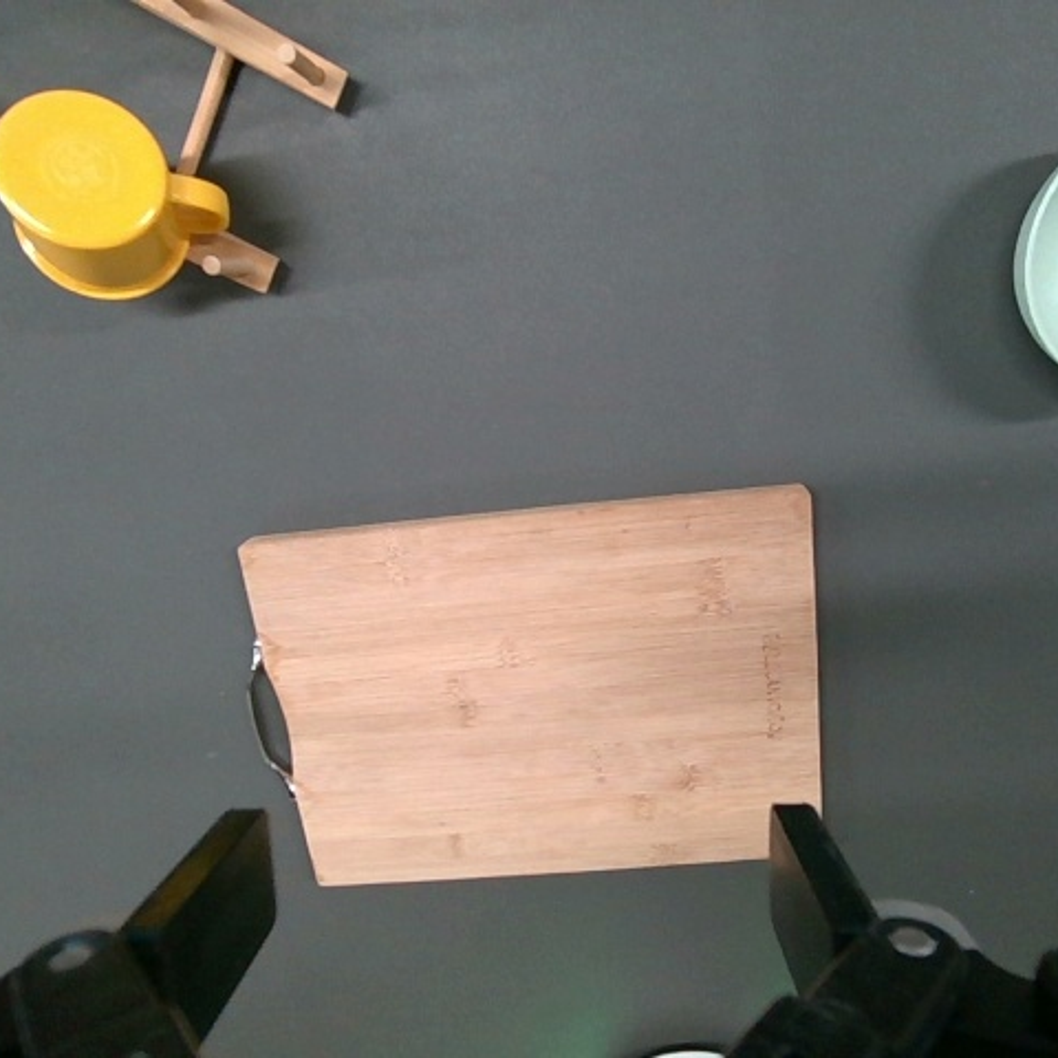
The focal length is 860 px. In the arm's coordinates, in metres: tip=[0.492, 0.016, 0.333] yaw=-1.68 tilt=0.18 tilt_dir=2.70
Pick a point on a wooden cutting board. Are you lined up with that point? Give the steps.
Wooden cutting board: pixel (558, 688)
Spot straight below the gripper: (593, 496)
Error right in the picture ≈ -0.022 m
Error up in the picture ≈ -0.116 m
Picture right, in the arm's axes = (cos(yaw), sin(yaw)) = (cos(-1.68), sin(-1.68)) = (-0.109, -0.994)
Picture up, in the arm's axes = (-sin(yaw), cos(yaw)) = (0.994, -0.109)
Move = error right * picture right + error up * picture up = -0.022 * (-0.109, -0.994) + (-0.116) * (0.994, -0.109) = (-0.113, 0.035) m
New position = tip + move = (0.492, 0.016) + (-0.113, 0.035) = (0.379, 0.051) m
Distance to move = sqrt((-0.113)^2 + 0.035^2) = 0.118 m
Lined up (within 0.02 m)? 0.118 >= 0.02, so no
